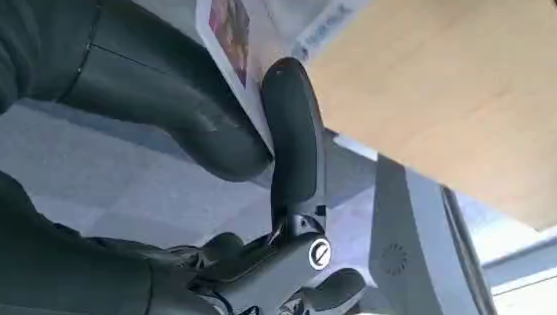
Is a wooden table visible? Answer: yes
